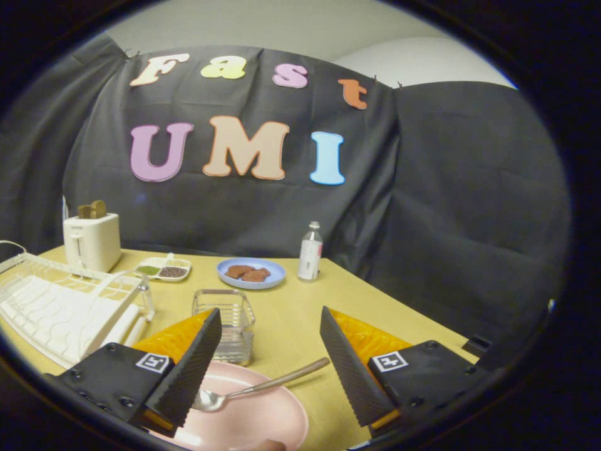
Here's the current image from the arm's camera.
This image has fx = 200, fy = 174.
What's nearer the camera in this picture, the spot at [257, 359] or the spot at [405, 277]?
the spot at [257, 359]
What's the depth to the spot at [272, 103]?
approximately 86 cm
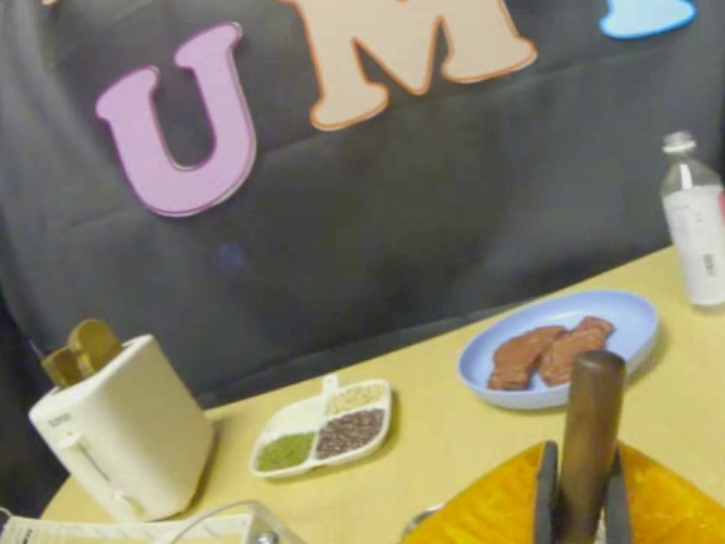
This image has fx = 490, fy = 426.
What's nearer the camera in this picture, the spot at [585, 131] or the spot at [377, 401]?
the spot at [377, 401]
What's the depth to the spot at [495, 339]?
approximately 55 cm
